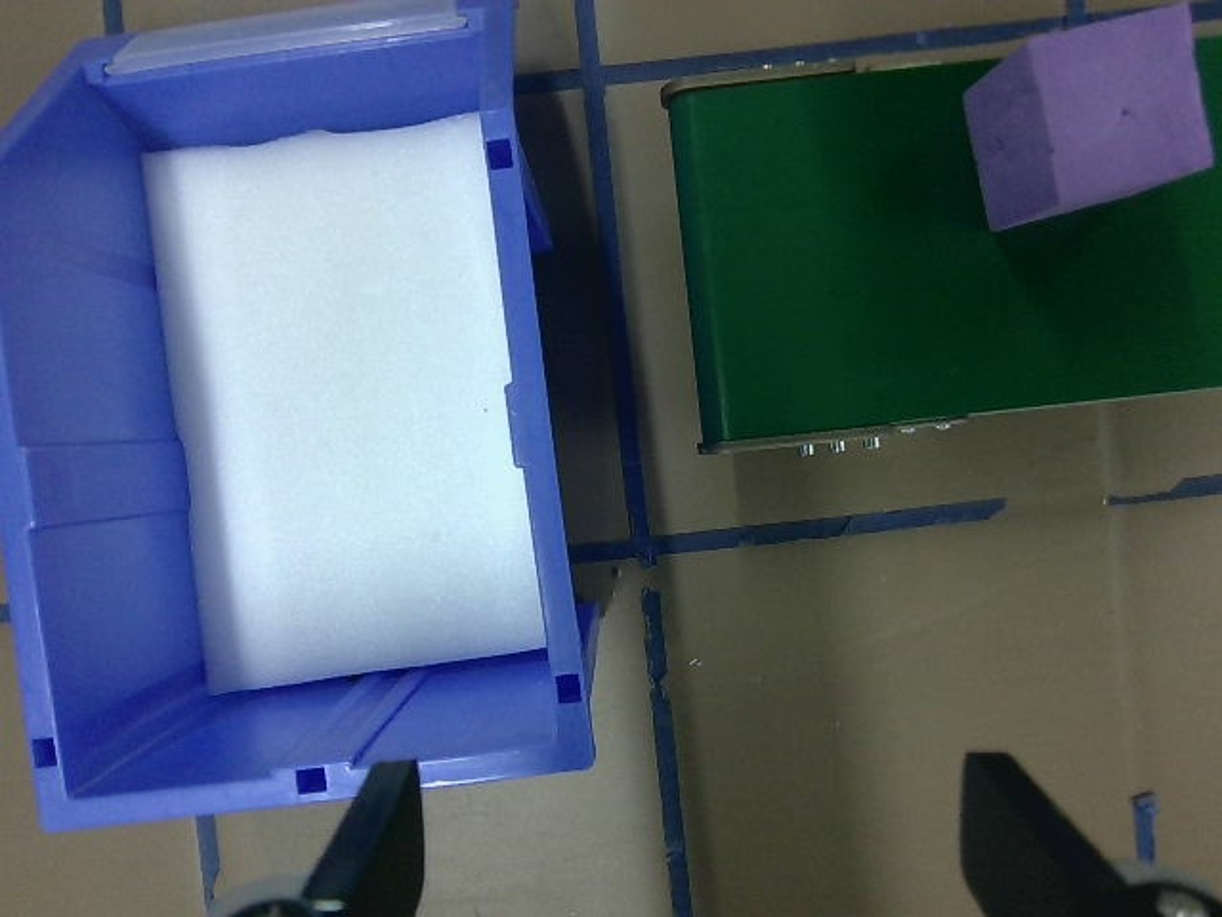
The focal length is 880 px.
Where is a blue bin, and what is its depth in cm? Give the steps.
Location: (134, 744)
Edge pixels: (240, 56), (324, 800)
Apparent size = sqrt((324 - 240)^2 + (800 - 56)^2) = 749 px
Physical size ≈ 30.7 cm
Depth = focal length * physical size / apparent size = 880 * 30.7 / 749 = 36.1 cm
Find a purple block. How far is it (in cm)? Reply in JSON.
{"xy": [1089, 119], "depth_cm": 31.6}
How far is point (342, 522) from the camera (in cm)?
40.9
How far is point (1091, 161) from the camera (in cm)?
31.8
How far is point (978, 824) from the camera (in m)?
0.134
